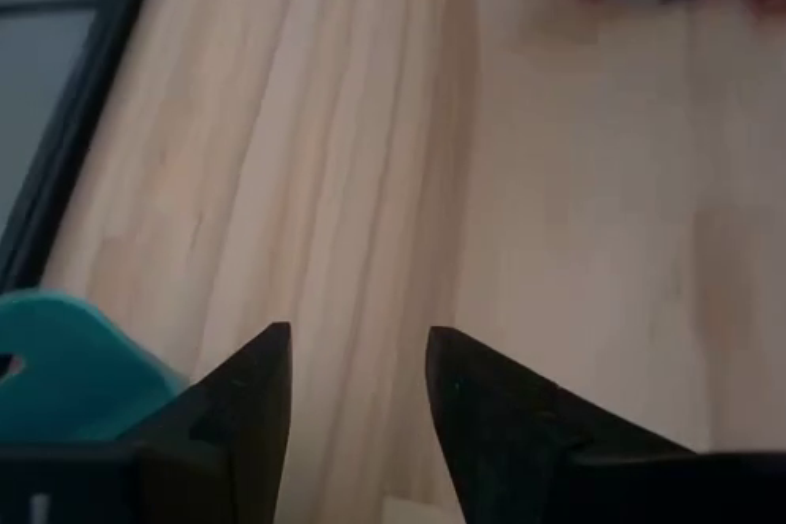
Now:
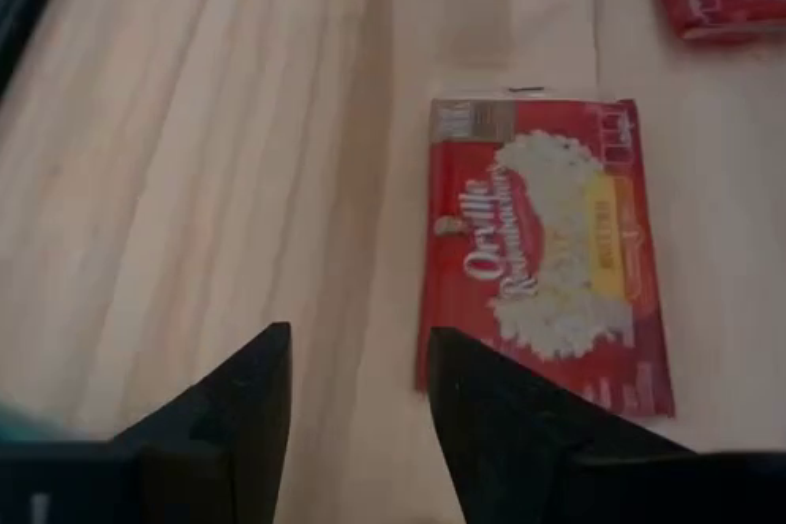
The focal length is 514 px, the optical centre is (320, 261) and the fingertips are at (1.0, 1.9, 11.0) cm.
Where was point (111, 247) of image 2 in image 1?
[215, 229]
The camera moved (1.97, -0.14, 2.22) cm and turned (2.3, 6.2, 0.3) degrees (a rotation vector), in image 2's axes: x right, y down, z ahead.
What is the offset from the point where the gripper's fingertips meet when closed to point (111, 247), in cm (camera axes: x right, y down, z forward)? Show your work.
Same point in image 1: (215, 229)
Lens distortion: small
With the camera's turn undone = (215, 229) rotated by (-2.3, -6.2, -0.3) degrees = (156, 250)
Shift in x = 156 - 111 = 45 px
Pixels from centre = 156 - 320 = -164 px
Depth = (focal length · move right - pixels from centre · move ahead) / shift = (514 · 1.97 - (-164) · 2.22) / 45 = (1012.58 - (-364.08)) / 45 = 1376.66 / 45 = 30.6 cm
Right of the camera = (x - centre x) · depth / focal length = (111 - 320) · 30.6 / 514 = -12.4 cm
Down from the camera = (y - centre y) · depth / focal length = (247 - 261) · 30.6 / 514 = -0.8 cm
Offset = (right, down, depth) - fingertips = (-12.4, -0.8, 30.6) - (1.0, 1.9, 11.0) = (-13.4, -2.7, 19.6) cm
Would the fingertips close on that exact spot? no
